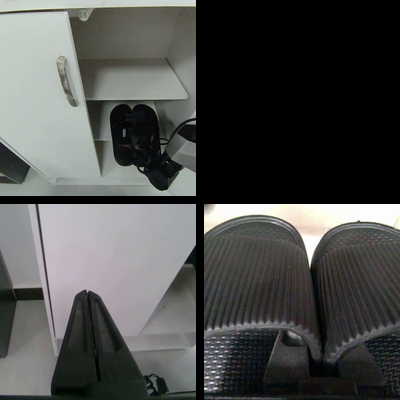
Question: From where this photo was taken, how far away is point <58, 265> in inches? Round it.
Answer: 10

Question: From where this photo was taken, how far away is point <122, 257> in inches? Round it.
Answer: 10

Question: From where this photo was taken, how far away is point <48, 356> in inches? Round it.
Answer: 21

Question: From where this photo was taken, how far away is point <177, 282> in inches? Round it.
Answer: 24

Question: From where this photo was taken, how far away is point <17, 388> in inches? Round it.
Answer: 18

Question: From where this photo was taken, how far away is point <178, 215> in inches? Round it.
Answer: 9

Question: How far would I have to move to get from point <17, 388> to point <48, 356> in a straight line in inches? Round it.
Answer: 5

